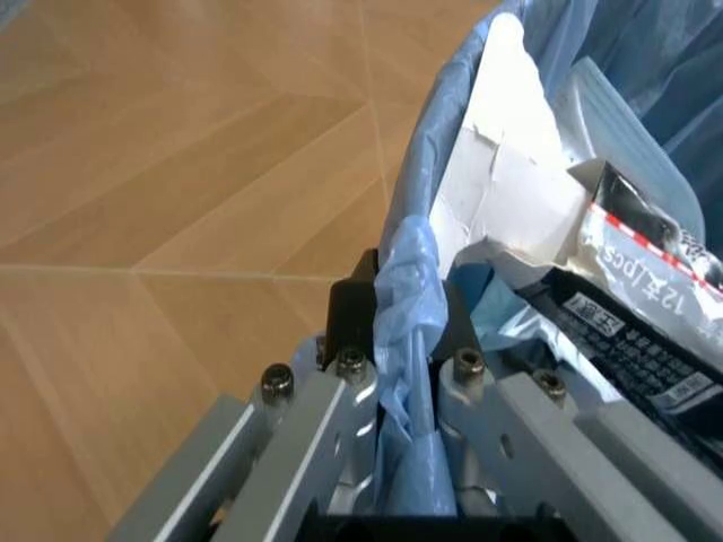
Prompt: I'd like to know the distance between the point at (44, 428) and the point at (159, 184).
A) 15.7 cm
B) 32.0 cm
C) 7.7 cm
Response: B

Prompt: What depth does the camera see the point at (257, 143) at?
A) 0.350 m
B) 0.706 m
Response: B

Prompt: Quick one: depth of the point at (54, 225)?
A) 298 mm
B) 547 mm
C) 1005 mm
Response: B

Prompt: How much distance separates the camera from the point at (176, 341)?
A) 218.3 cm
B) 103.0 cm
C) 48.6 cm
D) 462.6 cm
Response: C

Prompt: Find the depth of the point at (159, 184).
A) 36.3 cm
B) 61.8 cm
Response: B

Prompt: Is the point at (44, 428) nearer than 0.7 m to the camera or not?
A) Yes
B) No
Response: A

